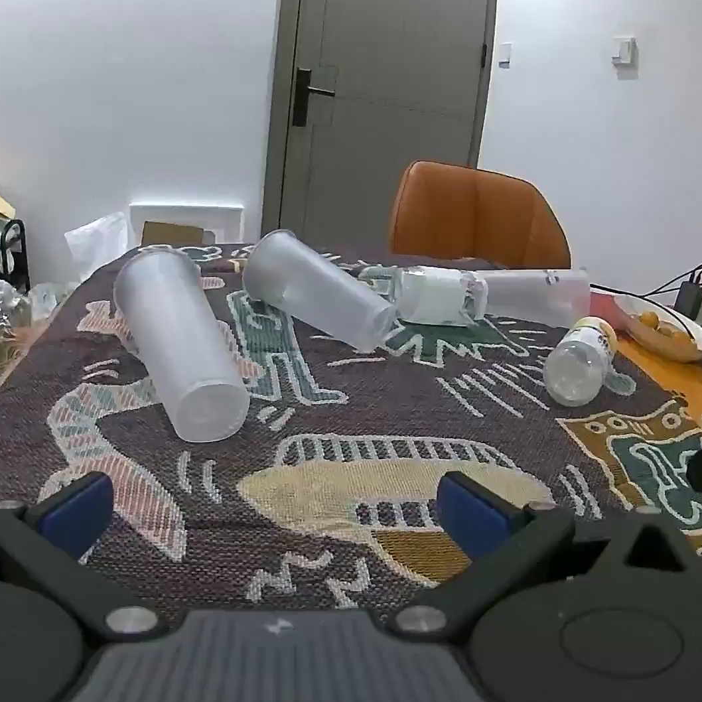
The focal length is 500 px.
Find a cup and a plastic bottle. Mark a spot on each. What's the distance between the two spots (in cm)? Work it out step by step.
Cup: at (158, 293), depth ~ 39.0 cm
Plastic bottle: at (578, 365), depth ~ 39.2 cm
Difference in the image plane ~ 37.7 cm
Depth difference = 39.2 - 39.0 = 0.2 cm
Total distance = sqrt(difference in the image plane**2 + depth difference**2) = sqrt(37.7**2 + 0.2**2) = 37.7 cm
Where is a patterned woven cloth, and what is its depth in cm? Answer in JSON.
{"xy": [313, 509], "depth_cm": 28.9}
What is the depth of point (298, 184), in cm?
184.0
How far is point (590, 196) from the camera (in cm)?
117.3
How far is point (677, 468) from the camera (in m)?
0.333
